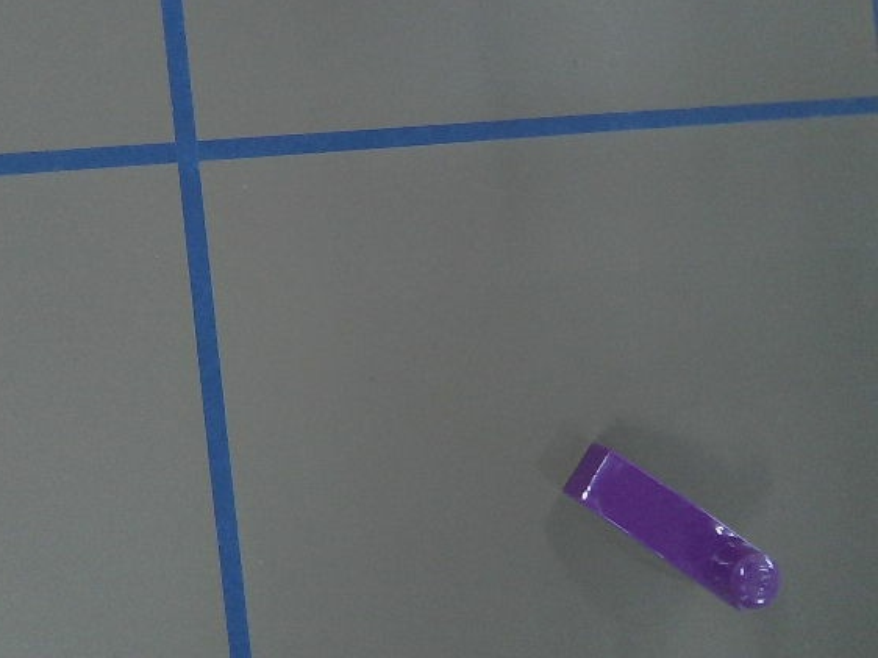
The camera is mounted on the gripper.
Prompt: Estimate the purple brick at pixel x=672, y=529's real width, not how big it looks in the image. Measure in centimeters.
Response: Approximately 3.1 cm.

